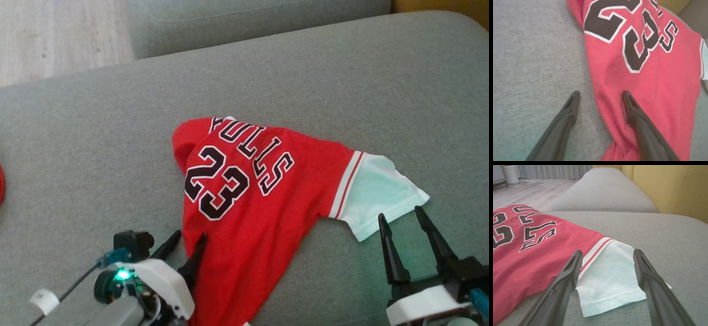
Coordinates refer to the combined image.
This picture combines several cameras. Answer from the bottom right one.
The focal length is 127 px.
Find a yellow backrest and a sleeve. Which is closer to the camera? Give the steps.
Yellow backrest: pixel (688, 176), depth ≈ 50.2 cm
Sleeve: pixel (608, 279), depth ≈ 19.0 cm
Depths: 19.0 < 50.2
Answer: sleeve
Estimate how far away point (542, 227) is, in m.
0.243
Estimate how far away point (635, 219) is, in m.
0.386
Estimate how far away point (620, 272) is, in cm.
19.5
